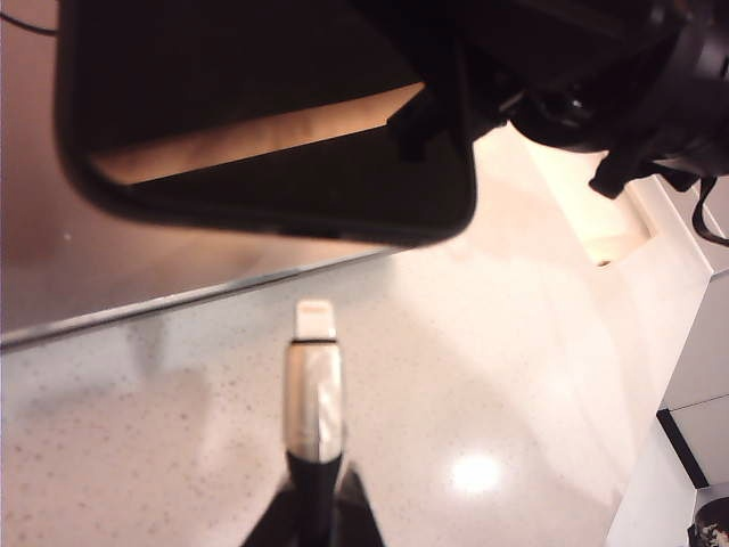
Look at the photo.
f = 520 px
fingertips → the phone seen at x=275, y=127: 6.6 cm.
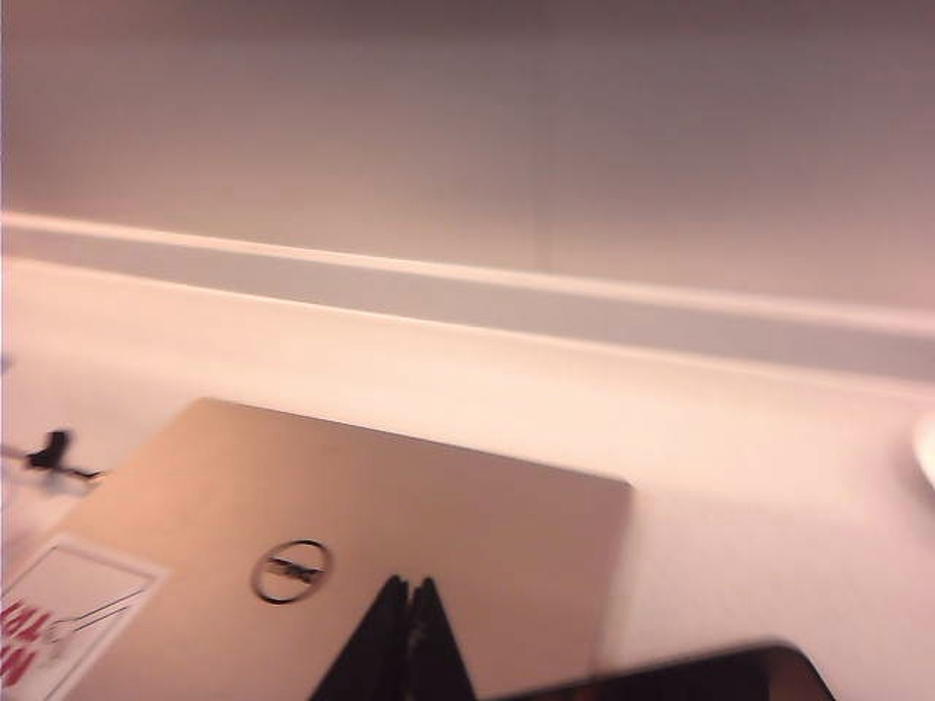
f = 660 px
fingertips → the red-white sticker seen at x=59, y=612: 34.1 cm.
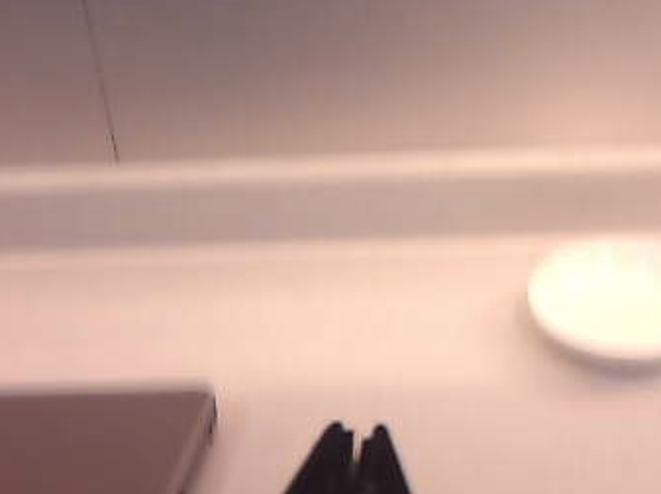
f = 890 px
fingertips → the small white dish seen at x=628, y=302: 41.5 cm.
